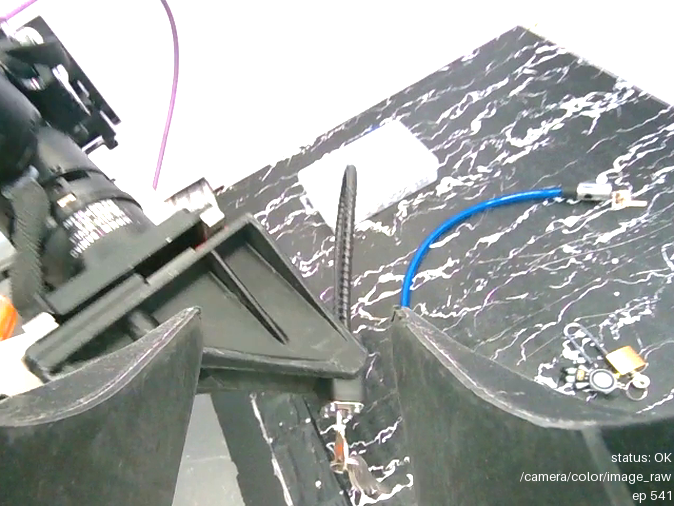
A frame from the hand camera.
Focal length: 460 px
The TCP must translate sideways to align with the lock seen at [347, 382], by 2 cm to the right.
